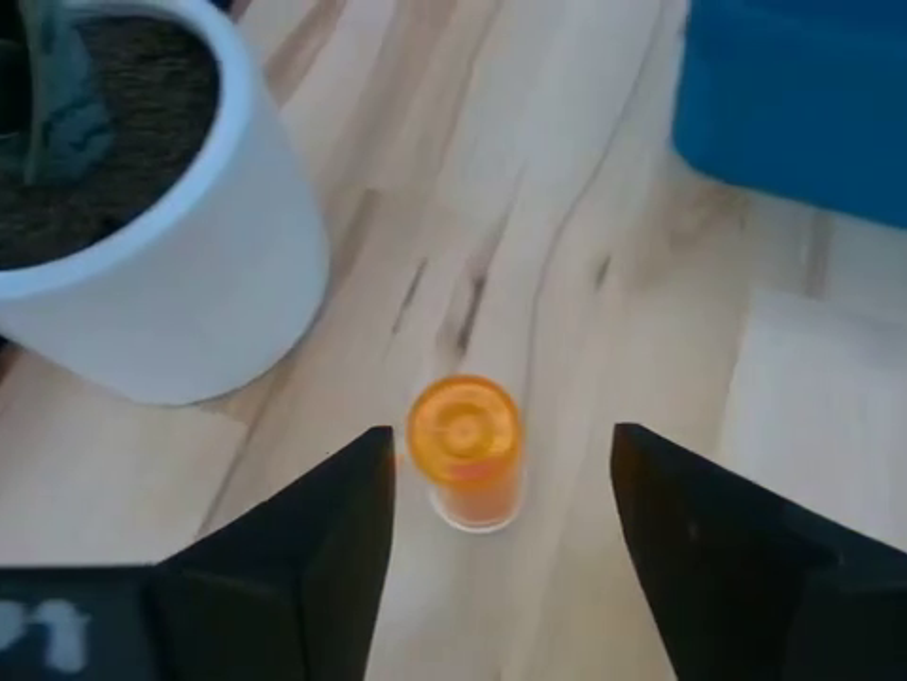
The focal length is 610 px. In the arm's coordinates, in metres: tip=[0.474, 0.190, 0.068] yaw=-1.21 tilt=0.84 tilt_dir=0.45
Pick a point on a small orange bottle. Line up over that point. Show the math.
Small orange bottle: pixel (463, 449)
Going straight down, the gripper lands at: (515, 526)
Error right in the image ≈ -0.009 m
Error up in the image ≈ 0.004 m
Image right, in the arm's axes = (cos(yaw), sin(yaw)) = (cos(-1.21), sin(-1.21)) = (0.353, -0.936)
Image up, in the arm's axes = (-sin(yaw), cos(yaw)) = (0.936, 0.353)
Move = error right × image right + error up × image up = -0.009 × (0.353, -0.936) + 0.004 × (0.936, 0.353) = (0.001, 0.010) m
Target = tip + move = (0.474, 0.190) + (0.001, 0.010) = (0.475, 0.200) m
Length of the move = √(0.001² + 0.010²) = 0.010 m
Lined up before the move (within 0.02 m)? 0.010 < 0.02, so yes
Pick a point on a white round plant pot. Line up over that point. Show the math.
White round plant pot: pixel (129, 209)
Going straight down, the gripper lands at: (515, 526)
Error right in the image ≈ -0.082 m
Error up in the image ≈ 0.055 m
Image right, in the arm's axes = (cos(yaw), sin(yaw)) = (cos(-1.21), sin(-1.21)) = (0.353, -0.936)
Image up, in the arm's axes = (-sin(yaw), cos(yaw)) = (0.936, 0.353)
Move = error right × image right + error up × image up = -0.082 × (0.353, -0.936) + 0.055 × (0.936, 0.353) = (0.023, 0.096) m
Target = tip + move = (0.474, 0.190) + (0.023, 0.096) = (0.497, 0.286) m
Length of the move = √(0.023² + 0.096²) = 0.099 m
Lined up before the move (within 0.02 m)? 0.099 ≥ 0.02, so no
